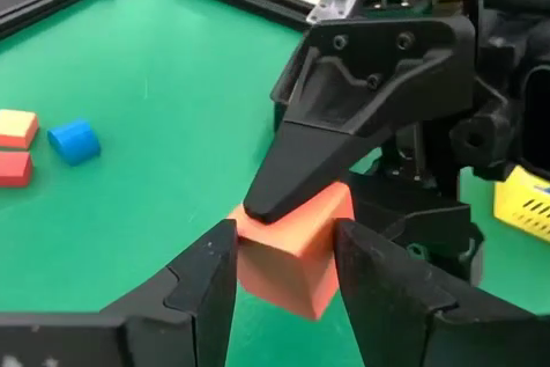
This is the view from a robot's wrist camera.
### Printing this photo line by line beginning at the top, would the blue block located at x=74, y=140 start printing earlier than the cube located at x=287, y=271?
Yes.

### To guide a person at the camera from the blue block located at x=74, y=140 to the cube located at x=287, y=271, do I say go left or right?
Right.

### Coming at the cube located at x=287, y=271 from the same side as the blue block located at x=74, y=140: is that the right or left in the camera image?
Left.

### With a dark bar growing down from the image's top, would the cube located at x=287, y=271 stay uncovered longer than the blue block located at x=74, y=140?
Yes.

